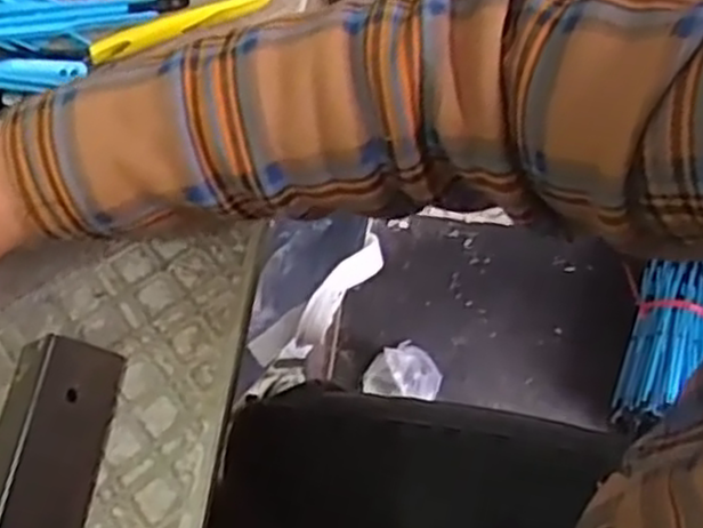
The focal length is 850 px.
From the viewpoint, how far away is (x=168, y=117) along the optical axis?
0.327 m

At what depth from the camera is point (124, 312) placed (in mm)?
404

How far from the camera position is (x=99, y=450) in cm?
37.5

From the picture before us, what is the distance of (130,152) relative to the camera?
32.7cm

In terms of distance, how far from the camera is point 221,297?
0.406 meters

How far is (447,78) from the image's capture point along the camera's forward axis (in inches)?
12.52

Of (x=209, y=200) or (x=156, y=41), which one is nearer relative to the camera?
(x=209, y=200)

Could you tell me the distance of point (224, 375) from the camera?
38.8cm

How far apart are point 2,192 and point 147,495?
0.457ft

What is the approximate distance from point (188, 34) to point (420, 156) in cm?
20.7

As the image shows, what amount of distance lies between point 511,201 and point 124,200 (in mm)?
153

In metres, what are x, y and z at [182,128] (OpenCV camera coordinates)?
(-0.066, -0.052, 0.327)

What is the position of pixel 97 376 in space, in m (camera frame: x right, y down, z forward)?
(-0.112, 0.049, 0.378)

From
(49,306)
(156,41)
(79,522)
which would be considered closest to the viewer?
(79,522)

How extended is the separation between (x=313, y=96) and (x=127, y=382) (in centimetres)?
15.8

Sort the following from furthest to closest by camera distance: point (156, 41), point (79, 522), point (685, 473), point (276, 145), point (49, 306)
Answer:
point (156, 41), point (49, 306), point (79, 522), point (276, 145), point (685, 473)

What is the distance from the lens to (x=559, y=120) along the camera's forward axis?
11.84 inches

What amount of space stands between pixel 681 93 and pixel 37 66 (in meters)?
0.329

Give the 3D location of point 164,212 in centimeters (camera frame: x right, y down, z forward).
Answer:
(-7.7, -2.2, 35.1)

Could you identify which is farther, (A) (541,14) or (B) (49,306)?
(B) (49,306)

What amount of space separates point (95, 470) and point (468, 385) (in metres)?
0.878

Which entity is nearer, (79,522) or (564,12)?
(564,12)

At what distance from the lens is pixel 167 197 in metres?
0.340
